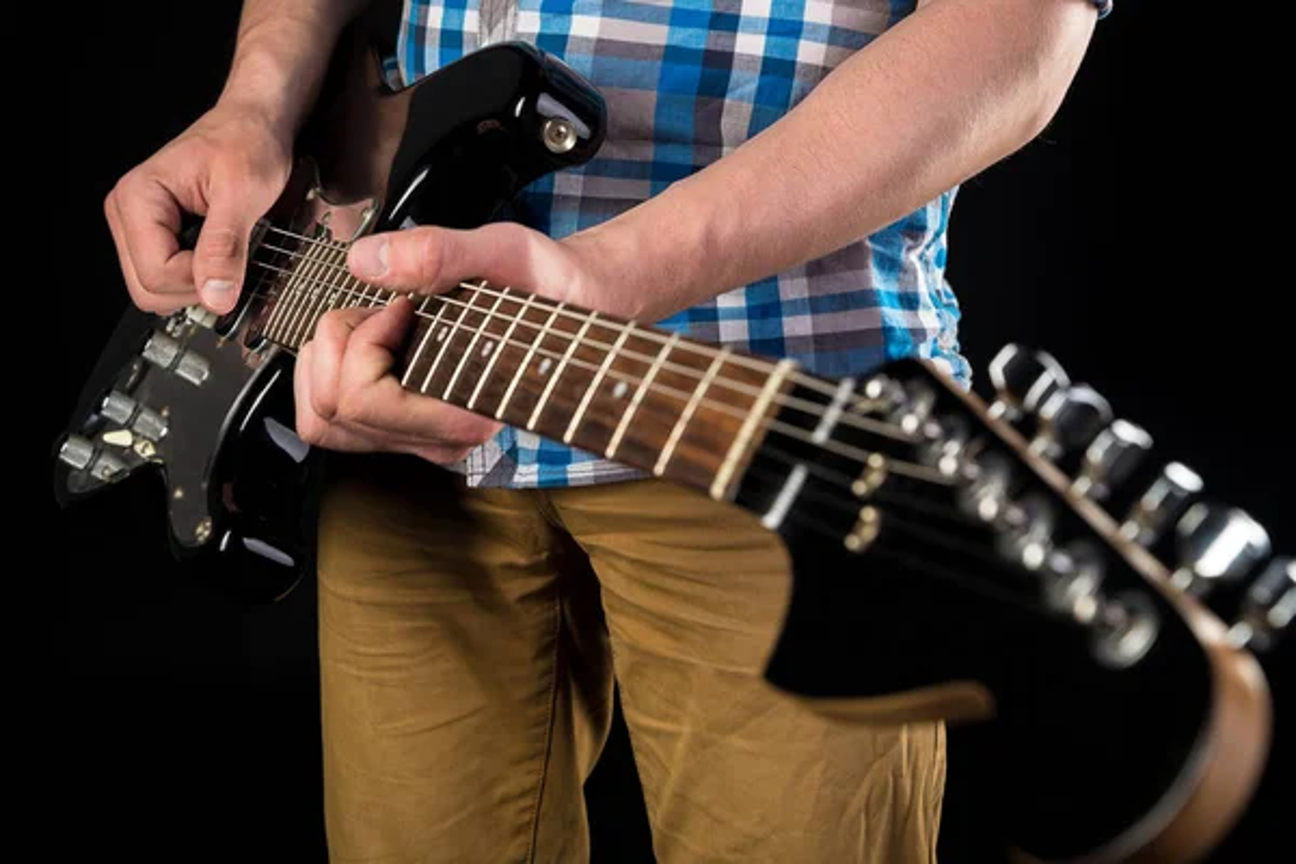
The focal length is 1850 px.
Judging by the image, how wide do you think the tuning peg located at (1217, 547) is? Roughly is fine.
2 cm
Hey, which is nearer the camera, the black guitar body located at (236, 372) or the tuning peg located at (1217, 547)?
the tuning peg
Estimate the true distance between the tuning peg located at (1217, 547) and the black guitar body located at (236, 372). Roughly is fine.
54 cm
